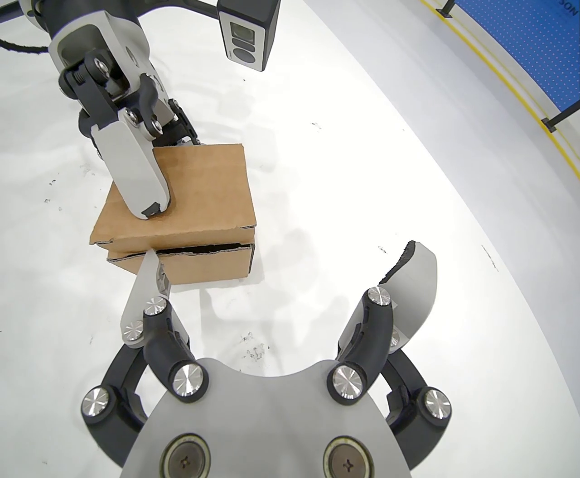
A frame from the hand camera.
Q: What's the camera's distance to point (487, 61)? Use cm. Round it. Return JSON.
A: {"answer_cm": 169}
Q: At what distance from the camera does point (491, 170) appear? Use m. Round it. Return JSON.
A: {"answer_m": 1.27}
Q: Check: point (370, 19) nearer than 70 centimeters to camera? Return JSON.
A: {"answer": false}
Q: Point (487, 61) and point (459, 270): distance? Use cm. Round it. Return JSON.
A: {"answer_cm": 274}
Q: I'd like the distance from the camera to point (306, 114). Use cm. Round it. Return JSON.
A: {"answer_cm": 28}
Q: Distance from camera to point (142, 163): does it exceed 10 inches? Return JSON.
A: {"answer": false}
